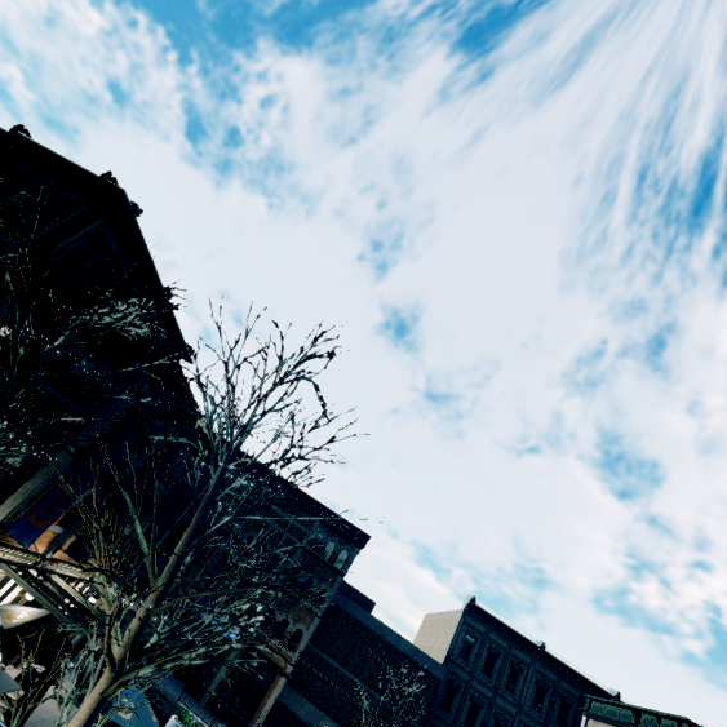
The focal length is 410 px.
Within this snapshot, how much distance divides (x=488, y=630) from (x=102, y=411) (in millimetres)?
28024

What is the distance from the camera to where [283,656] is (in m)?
22.5

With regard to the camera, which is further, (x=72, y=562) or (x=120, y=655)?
(x=72, y=562)

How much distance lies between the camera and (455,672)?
2610cm

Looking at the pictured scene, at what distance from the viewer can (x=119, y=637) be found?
599 centimetres

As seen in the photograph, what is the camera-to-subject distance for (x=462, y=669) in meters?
26.2

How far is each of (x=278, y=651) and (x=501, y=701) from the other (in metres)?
14.6

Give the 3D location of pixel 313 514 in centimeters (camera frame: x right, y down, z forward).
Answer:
(-339, 1007, 2685)

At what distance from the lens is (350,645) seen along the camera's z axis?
25.3 metres

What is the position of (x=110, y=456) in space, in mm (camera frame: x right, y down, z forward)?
(-7029, 2625, 11130)

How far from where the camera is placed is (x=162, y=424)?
565 inches

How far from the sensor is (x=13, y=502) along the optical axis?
32.9 feet

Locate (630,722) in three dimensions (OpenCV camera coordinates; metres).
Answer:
(12.79, 17.35, 19.95)

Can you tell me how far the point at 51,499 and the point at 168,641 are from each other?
6.74 meters

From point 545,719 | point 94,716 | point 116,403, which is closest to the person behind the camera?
point 94,716

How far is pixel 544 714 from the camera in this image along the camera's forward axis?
84.2ft

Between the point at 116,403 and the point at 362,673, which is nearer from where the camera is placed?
the point at 116,403

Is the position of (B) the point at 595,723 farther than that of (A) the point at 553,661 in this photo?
No

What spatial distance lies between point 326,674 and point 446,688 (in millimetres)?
7721

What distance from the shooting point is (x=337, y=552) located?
25851mm

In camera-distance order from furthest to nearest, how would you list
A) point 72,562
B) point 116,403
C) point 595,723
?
point 595,723 > point 72,562 > point 116,403

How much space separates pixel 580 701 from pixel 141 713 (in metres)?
27.8

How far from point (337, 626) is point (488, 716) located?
10509mm
